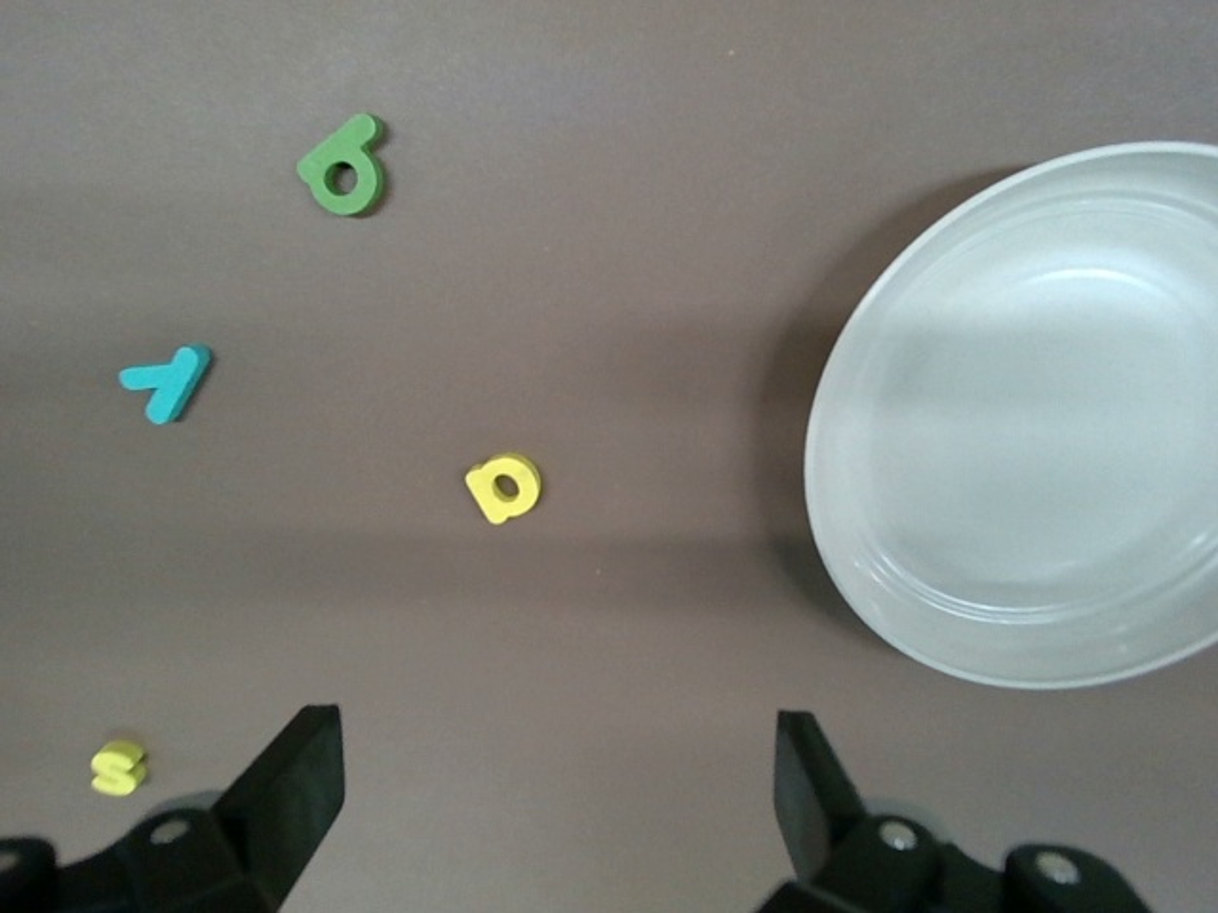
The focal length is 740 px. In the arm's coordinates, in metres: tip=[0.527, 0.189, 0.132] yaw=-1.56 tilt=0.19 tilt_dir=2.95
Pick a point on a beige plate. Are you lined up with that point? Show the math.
Beige plate: at (1028, 417)
Going straight down, the gripper lands at: (595, 504)
Gap right in the image ≈ 0.162 m
Gap up in the image ≈ 0.037 m
Image right, in the arm's axes = (cos(yaw), sin(yaw)) = (cos(-1.56), sin(-1.56)) = (0.011, -1.000)
Image up, in the arm's axes = (-sin(yaw), cos(yaw)) = (1.000, 0.011)
Move = gap right × image right + gap up × image up = 0.162 × (0.011, -1.000) + 0.037 × (1.000, 0.011) = (0.039, -0.162) m
New position = tip + move = (0.527, 0.189) + (0.039, -0.162) = (0.566, 0.027) m
Length of the move = √(0.039² + (-0.162)²) = 0.167 m
Lined up (within 0.02 m)? 0.167 ≥ 0.02, so no
